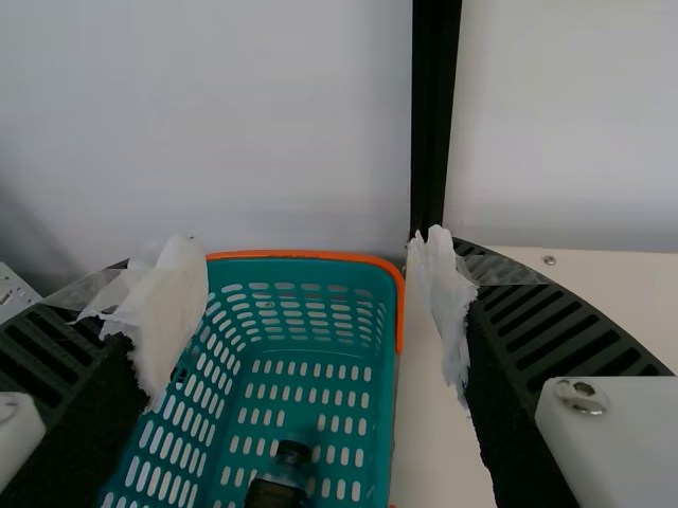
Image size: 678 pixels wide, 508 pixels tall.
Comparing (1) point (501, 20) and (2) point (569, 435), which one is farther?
(1) point (501, 20)

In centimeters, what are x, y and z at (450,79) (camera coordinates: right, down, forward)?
(10.4, -15.6, 38.4)

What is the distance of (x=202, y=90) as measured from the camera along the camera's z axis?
0.480 m

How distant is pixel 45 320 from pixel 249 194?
517 mm

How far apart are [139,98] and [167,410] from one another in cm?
36.9

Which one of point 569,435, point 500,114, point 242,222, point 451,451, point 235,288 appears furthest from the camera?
point 242,222

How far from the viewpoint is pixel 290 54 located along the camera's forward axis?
431 mm

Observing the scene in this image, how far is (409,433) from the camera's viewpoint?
390mm

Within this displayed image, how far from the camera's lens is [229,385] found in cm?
56.3

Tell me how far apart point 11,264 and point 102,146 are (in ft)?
1.680

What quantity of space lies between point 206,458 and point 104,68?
0.483m

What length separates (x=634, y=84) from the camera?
1.300 feet

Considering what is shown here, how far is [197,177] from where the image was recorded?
0.587m

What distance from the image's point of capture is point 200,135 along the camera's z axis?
0.531 m

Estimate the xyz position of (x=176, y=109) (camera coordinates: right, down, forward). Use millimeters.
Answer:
(-201, -170, 506)

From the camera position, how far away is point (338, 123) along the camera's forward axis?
1.585 feet

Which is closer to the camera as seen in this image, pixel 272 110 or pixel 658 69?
pixel 658 69
